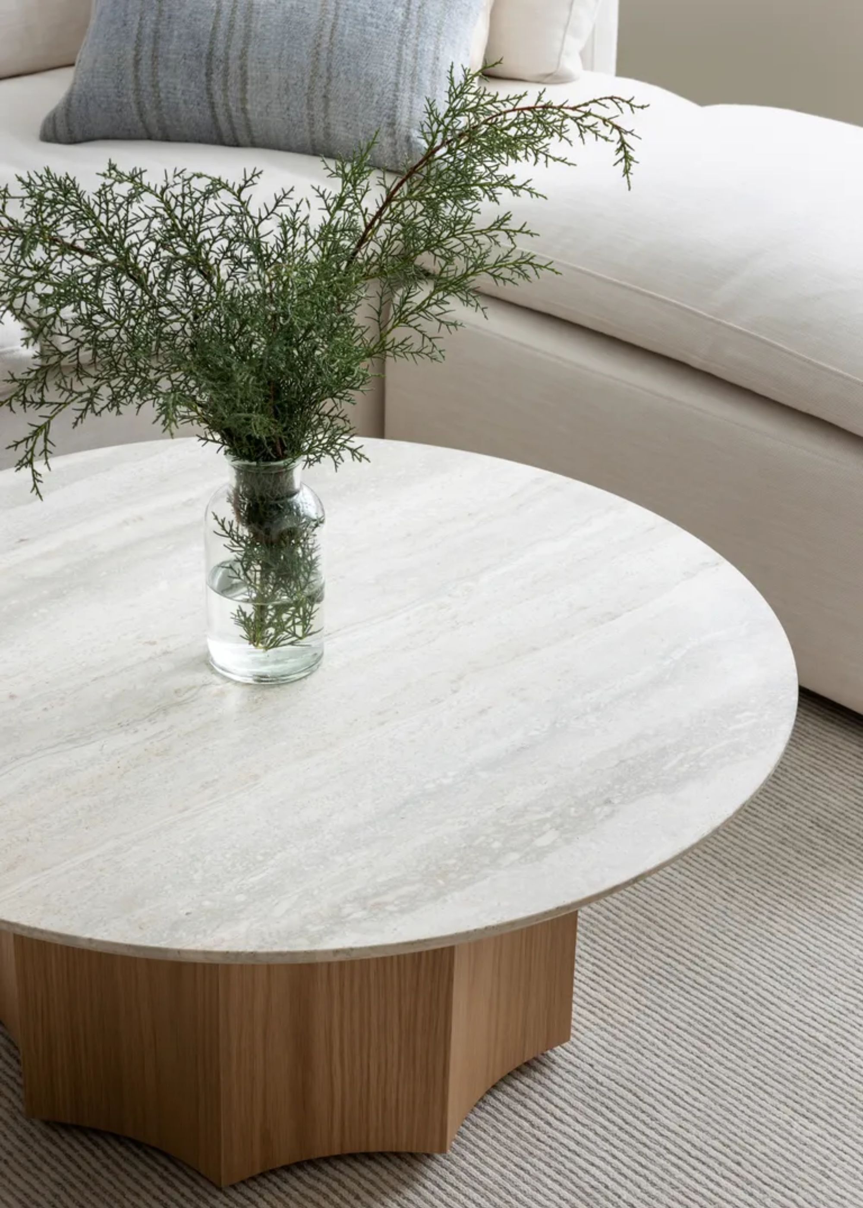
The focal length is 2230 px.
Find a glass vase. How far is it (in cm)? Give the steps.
Pixel: (265, 574)
Edge pixels: (265, 463), (265, 683)
Apparent size = 683 - 463 = 220 px
Real size: about 20.1 cm
Depth = focal length * real size / apparent size = 2230 * 20.1 / 220 = 203.7 cm
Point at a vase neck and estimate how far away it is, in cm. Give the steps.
Pixel: (267, 479)
Edge pixels: (231, 476), (301, 479)
Apparent size = sqrt((301 - 231)^2 + (479 - 476)^2) = 70 px
Real size: about 6.2 cm
Depth = focal length * real size / apparent size = 2230 * 6.2 / 70 = 197.5 cm
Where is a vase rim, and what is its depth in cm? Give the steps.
Pixel: (266, 464)
Edge pixels: (228, 463), (303, 464)
Apparent size = sqrt((303 - 228)^2 + (464 - 463)^2) = 75 px
Real size: about 6.6 cm
Depth = focal length * real size / apparent size = 2230 * 6.6 / 75 = 196.2 cm
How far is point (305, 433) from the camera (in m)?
1.94
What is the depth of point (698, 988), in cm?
244.7
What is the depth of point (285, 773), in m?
1.95
